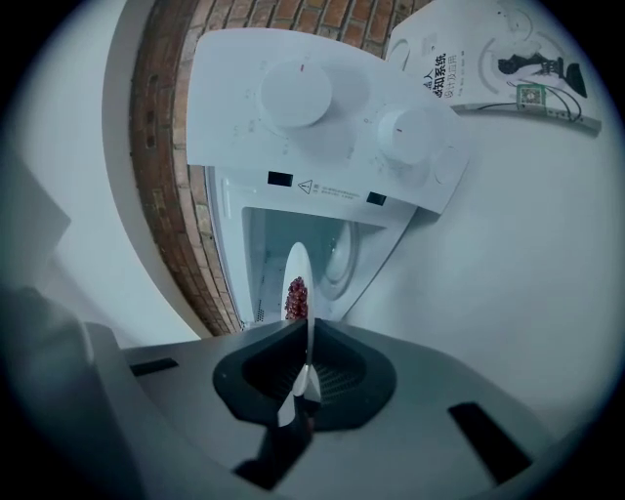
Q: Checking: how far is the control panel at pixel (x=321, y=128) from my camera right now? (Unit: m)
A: 0.079 m
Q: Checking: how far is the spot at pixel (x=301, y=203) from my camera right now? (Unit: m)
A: 0.145 m
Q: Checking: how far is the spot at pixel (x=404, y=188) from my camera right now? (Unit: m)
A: 0.114 m
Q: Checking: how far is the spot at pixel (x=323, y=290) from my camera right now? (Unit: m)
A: 0.384 m
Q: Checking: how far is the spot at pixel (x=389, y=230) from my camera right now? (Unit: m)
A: 0.182 m
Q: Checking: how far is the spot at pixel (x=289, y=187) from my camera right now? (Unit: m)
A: 0.132 m
